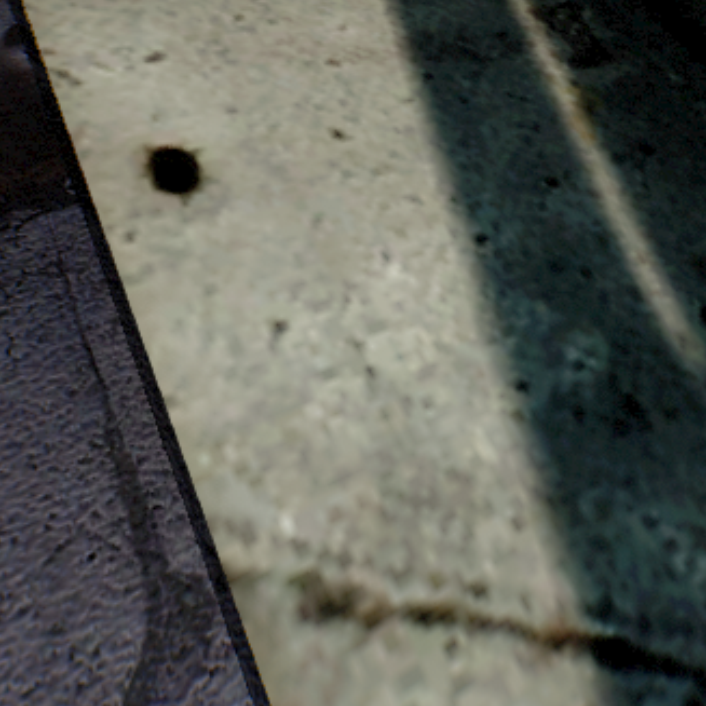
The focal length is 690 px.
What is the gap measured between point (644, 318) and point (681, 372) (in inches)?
6.8

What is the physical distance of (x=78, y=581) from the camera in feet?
4.38

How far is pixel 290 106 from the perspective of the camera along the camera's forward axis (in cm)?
201

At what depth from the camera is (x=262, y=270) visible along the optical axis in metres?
1.74

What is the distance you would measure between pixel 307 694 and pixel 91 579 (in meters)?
0.43

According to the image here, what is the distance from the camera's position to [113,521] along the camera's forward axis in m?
1.38

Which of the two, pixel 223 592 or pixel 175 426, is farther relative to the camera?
pixel 175 426

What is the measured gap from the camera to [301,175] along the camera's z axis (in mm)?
1896

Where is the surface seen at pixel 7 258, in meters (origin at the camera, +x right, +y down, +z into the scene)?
(-0.75, -0.22, 1.58)

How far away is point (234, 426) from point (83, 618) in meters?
0.42

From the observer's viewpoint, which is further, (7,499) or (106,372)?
(106,372)

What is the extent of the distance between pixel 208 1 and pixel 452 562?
1.84 metres

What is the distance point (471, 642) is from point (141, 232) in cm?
117

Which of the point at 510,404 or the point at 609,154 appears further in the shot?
the point at 609,154

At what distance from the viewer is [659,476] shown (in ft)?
5.46

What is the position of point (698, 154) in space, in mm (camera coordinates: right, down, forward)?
(1226, -702, 2256)

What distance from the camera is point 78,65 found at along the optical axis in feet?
6.36

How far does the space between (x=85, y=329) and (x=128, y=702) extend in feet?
2.29

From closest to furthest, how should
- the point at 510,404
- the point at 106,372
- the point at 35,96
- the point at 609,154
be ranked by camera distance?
the point at 106,372
the point at 510,404
the point at 35,96
the point at 609,154

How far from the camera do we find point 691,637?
151 cm

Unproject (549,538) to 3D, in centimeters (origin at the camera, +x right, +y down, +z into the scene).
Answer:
(43, 39, 155)

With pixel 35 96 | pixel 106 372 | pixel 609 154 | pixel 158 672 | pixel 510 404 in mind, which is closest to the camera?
pixel 158 672

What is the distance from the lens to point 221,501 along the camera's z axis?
4.86 ft
